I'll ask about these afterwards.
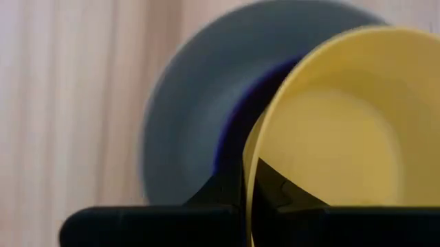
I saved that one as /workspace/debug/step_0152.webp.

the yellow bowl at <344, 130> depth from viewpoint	12.8 centimetres
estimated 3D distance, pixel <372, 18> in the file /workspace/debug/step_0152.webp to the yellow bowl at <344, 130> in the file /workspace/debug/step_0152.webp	11.4 centimetres
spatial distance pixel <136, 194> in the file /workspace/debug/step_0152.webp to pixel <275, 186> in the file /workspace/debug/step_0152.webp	11.8 centimetres
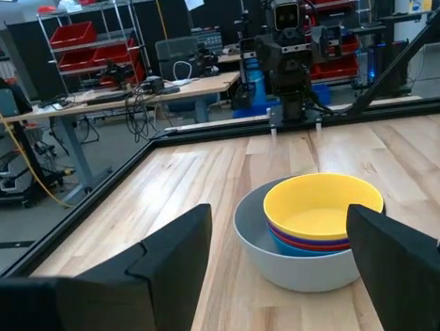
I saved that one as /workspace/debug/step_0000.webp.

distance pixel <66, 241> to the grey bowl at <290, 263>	35.0 centimetres
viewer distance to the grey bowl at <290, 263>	25.5 centimetres
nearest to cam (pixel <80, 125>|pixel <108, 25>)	pixel <108, 25>
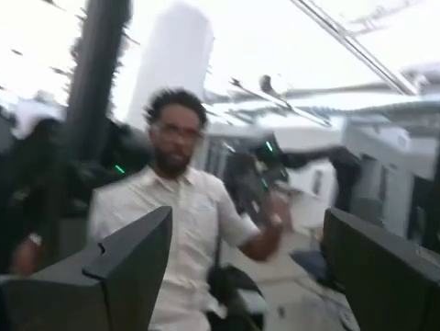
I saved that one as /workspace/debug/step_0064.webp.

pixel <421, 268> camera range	6.2 centimetres
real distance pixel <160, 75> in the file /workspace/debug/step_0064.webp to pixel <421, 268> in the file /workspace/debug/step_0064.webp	163.8 centimetres
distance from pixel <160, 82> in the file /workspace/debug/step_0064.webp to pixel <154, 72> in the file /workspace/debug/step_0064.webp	6.0 centimetres
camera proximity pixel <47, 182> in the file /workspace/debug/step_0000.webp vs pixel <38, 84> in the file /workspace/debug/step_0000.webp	pixel <47, 182> in the file /workspace/debug/step_0000.webp
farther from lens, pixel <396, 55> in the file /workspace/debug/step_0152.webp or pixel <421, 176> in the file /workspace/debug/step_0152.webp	pixel <421, 176> in the file /workspace/debug/step_0152.webp
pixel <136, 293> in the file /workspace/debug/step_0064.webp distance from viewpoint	7.5 centimetres
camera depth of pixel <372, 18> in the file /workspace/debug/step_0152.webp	17.7 centimetres
